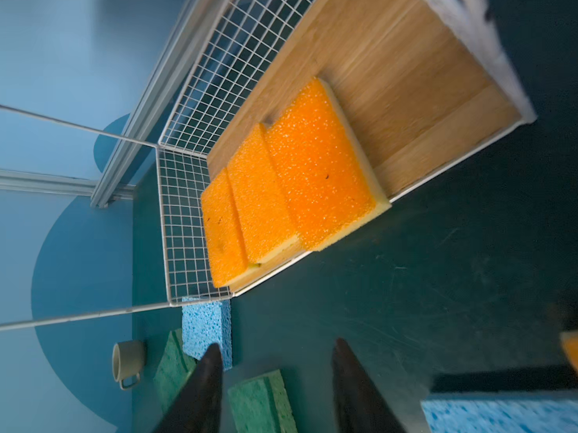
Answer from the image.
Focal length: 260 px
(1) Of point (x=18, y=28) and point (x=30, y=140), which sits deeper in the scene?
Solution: point (x=30, y=140)
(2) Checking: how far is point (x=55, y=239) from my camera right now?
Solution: 622 mm
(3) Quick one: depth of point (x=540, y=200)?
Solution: 143 mm
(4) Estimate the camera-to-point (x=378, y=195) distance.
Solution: 172 mm
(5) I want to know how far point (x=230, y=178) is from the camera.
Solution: 293 mm
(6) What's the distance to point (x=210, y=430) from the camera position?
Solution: 81 mm
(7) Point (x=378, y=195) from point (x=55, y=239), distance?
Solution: 791 mm
